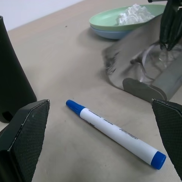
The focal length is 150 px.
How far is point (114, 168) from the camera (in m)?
0.119
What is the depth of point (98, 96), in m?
0.189
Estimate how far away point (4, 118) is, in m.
0.172
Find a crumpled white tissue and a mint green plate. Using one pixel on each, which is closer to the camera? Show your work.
Crumpled white tissue: at (133, 13), depth ≈ 30.7 cm
Mint green plate: at (108, 21), depth ≈ 39.5 cm
Depths: 30.7 < 39.5
Closer to the camera: crumpled white tissue
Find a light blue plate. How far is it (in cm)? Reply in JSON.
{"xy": [112, 34], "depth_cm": 29.5}
